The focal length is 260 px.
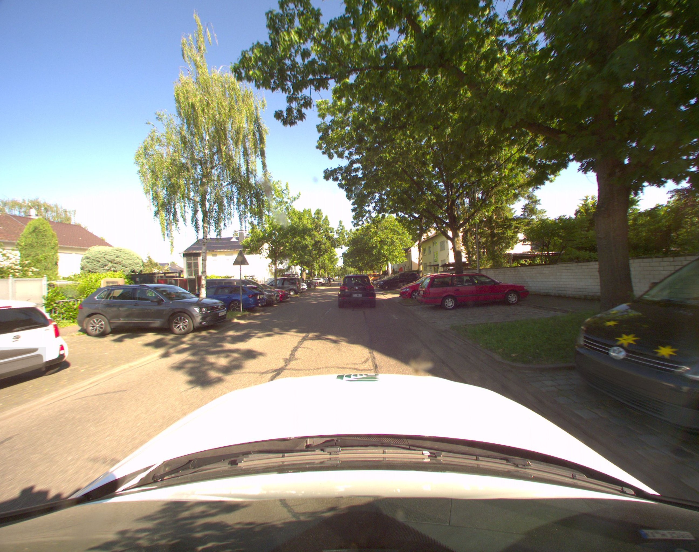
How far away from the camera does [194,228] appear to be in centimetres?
1086

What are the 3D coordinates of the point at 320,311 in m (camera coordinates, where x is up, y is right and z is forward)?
(-1.75, -1.62, 12.45)

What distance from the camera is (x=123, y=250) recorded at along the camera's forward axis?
2148cm

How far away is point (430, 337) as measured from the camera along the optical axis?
6.65 metres

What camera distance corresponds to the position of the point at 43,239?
16688 mm

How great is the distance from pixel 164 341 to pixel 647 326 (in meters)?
10.5

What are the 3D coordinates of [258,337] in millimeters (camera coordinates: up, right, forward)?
(-1804, -2796, 7647)

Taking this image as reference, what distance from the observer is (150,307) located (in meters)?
8.46

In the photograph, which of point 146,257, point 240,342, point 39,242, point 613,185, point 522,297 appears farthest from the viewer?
point 146,257

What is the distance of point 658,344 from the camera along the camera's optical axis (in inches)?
94.0

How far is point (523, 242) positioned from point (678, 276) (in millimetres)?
11064

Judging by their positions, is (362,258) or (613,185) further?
(362,258)

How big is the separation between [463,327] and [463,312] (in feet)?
9.87

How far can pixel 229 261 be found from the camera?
40.7m

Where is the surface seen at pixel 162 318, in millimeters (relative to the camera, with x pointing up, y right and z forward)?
(-1391, -6160, 8398)

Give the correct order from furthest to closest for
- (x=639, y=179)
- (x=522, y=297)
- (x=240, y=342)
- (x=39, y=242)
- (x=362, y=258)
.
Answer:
(x=362, y=258) > (x=39, y=242) > (x=522, y=297) > (x=240, y=342) > (x=639, y=179)

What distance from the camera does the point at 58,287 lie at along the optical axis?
11169 mm

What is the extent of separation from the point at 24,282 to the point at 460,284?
57.0 feet

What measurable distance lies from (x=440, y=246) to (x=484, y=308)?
31.5m

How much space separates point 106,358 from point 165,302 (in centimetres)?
238

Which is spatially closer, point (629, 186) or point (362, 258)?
point (629, 186)

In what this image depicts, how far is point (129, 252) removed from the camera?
21668 mm

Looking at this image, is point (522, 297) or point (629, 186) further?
point (522, 297)
